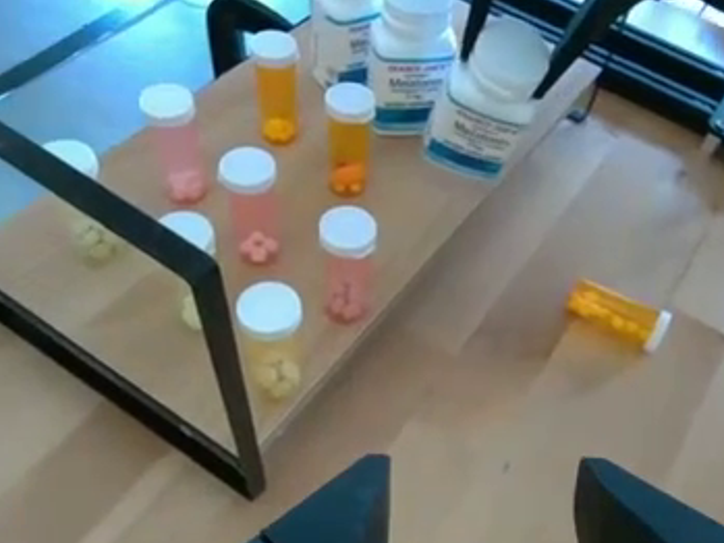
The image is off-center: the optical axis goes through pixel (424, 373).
[request] Using camera axes x right, y down, z forward, what displacement in mm would take the gripper's fingertips to the white bottle labelled Melatonin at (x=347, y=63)?
[reply] [-59, -219, 321]
